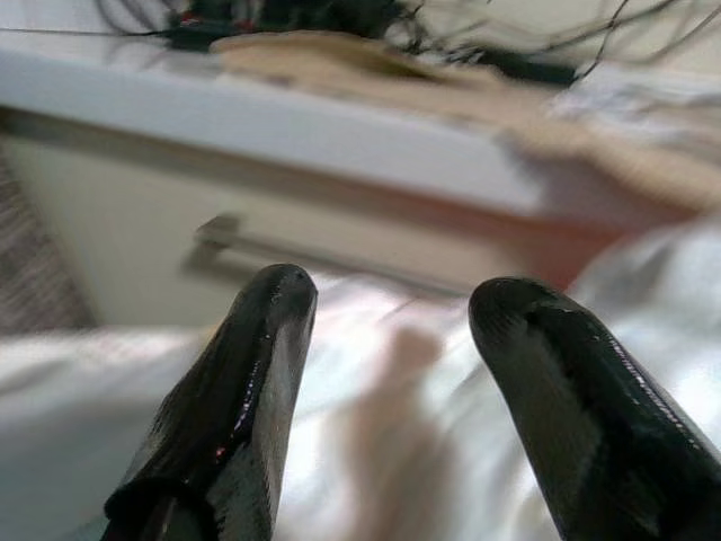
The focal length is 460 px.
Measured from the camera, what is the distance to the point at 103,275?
0.351 m

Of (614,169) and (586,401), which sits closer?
(586,401)

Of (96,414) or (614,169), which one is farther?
(614,169)

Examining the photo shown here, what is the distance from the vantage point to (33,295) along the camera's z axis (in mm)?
302

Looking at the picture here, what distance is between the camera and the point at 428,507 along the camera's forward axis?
103 millimetres

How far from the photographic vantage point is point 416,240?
268 millimetres

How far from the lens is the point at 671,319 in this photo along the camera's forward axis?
109 millimetres

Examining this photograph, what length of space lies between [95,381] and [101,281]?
26.5cm

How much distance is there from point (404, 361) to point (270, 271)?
5.4cm

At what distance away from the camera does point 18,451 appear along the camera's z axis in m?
0.104

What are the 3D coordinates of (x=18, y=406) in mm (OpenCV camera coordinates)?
(-82, 34, 110)

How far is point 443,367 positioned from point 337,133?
159mm

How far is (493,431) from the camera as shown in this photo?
111mm

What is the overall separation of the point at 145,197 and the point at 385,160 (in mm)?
174

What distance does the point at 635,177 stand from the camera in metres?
0.193

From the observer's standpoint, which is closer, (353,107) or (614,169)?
(614,169)

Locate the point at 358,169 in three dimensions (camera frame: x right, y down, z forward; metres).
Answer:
(0.000, -0.052, 0.250)

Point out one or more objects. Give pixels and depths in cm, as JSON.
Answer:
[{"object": "pale counter", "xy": [283, 125], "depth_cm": 25.4}]
